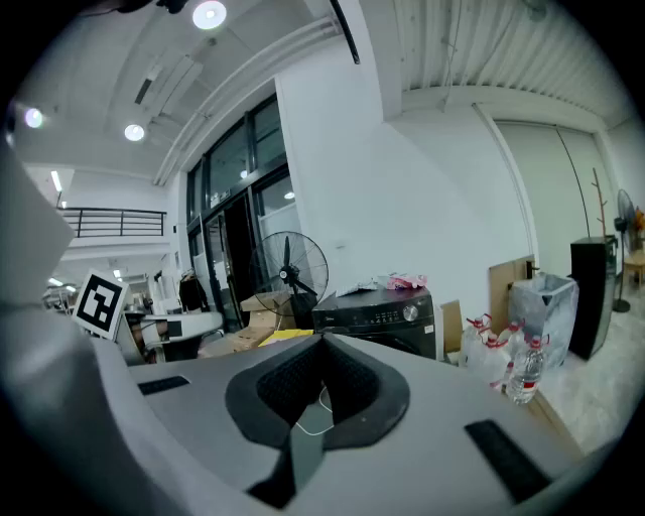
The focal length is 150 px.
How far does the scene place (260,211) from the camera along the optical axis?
218.6 centimetres

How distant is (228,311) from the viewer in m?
2.620

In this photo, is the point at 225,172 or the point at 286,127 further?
the point at 225,172

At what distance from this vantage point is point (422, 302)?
0.553 m

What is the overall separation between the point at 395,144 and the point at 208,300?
13.578 feet

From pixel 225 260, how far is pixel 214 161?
7.543 feet

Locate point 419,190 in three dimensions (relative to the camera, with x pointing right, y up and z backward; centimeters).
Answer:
(83.6, 60.1, -113.9)

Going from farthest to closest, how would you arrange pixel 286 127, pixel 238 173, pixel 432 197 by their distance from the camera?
pixel 238 173 > pixel 286 127 > pixel 432 197

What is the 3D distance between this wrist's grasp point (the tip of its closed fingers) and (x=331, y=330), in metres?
0.694

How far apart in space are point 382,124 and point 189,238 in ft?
14.311

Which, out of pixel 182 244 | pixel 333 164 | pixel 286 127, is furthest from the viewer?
pixel 182 244

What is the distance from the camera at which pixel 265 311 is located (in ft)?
5.404

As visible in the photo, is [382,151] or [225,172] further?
[225,172]

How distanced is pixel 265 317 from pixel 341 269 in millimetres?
1025

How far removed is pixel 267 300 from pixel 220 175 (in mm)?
2768

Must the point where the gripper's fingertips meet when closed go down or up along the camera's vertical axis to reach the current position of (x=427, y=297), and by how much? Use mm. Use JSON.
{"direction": "down", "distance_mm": 104}

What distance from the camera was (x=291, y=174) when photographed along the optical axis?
1.570 m

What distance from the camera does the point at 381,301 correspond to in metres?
0.646

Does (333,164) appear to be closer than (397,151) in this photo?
No

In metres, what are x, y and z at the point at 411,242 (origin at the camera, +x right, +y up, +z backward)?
(0.755, 0.149, -1.204)

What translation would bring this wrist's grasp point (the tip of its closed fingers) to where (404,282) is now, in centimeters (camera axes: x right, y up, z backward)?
(41.1, -6.2, -60.1)

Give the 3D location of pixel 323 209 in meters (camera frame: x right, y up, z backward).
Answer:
(-0.009, 0.504, -1.476)

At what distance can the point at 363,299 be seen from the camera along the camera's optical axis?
29.26 inches

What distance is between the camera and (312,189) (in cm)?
149.6

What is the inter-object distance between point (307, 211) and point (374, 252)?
2.582 feet

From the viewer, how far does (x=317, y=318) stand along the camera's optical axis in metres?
0.762

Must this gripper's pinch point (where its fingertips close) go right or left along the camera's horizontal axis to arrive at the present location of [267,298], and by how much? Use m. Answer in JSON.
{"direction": "left", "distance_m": 0.622}
